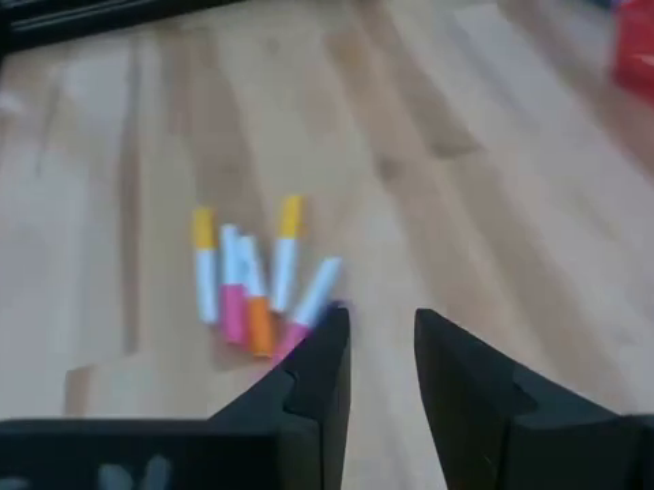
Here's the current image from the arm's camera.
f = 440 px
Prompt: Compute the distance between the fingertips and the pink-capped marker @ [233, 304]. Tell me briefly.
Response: 6.8 inches from the fingertips.

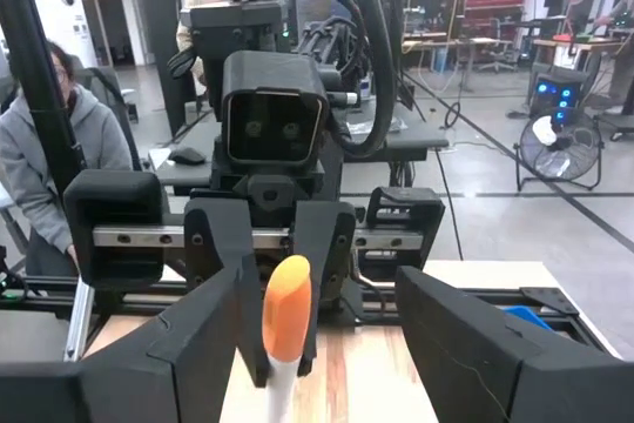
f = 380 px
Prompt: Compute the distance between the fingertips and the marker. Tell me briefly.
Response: 0.6 inches from the fingertips.

